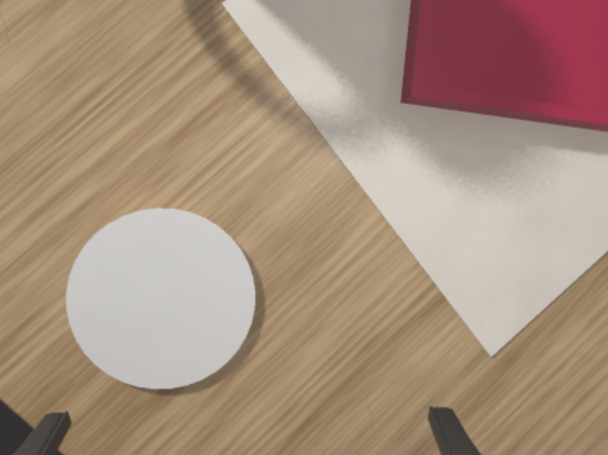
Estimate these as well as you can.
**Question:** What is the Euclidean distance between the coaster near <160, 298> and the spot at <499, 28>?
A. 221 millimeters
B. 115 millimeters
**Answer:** A

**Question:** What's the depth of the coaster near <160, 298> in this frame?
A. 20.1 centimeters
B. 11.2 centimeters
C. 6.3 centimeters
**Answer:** A

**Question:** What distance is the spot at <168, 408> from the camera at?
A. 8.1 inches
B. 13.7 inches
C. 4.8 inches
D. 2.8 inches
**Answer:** A

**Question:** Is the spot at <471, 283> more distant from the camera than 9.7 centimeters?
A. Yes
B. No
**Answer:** A

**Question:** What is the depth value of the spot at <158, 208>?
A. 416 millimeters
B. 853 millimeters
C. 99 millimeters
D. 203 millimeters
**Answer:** D

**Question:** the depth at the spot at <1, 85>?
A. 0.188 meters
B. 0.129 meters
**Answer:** A

